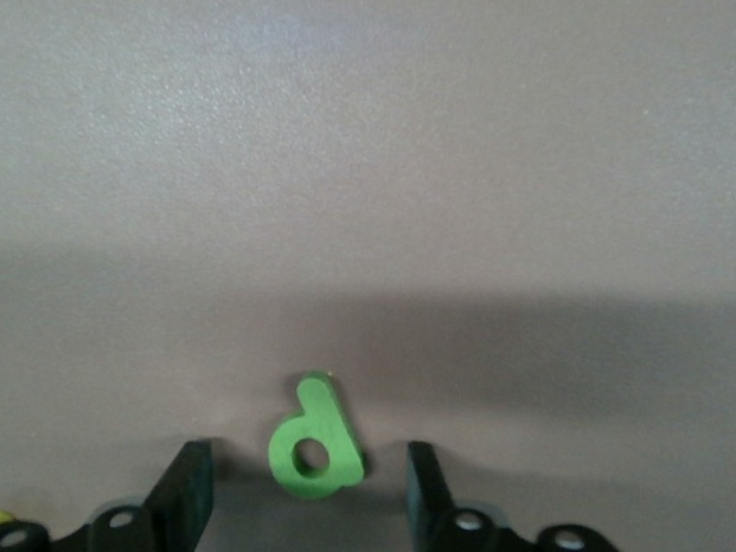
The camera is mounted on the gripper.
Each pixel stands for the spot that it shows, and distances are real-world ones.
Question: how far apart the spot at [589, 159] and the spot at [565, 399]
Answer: about 2.6 in

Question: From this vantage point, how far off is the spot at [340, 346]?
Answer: about 6.0 in

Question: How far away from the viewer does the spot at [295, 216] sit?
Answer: about 5.9 in

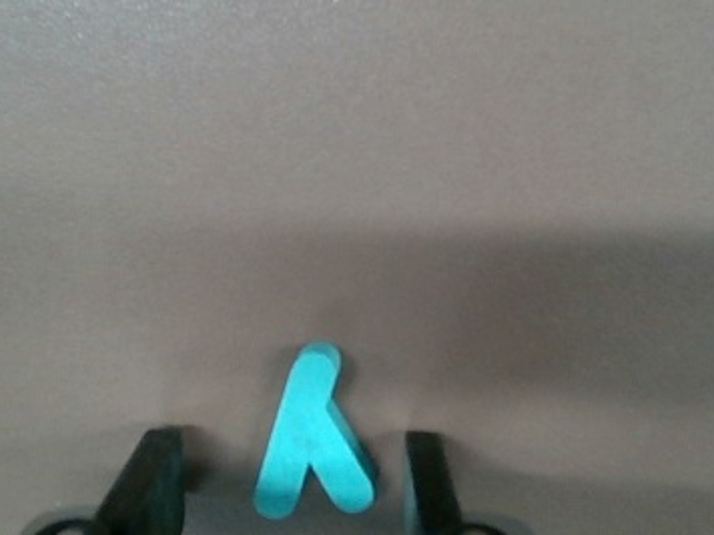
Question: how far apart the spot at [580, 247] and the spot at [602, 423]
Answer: about 1.4 in

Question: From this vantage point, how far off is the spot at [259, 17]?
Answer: about 5.7 in

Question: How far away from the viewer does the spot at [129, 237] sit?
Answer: about 6.1 in

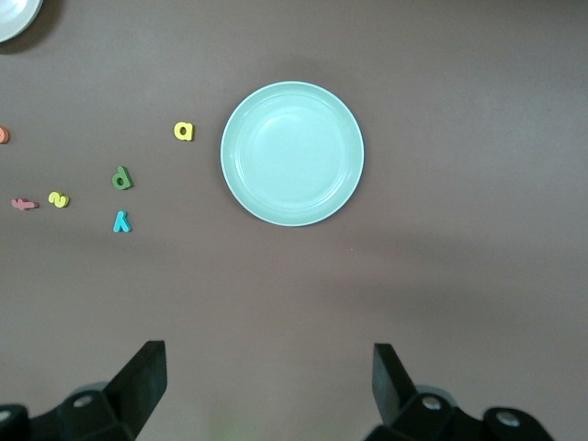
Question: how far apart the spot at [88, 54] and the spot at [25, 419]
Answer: about 20.7 in

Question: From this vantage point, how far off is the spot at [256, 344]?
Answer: about 23.3 in

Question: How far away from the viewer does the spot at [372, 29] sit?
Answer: about 18.9 in

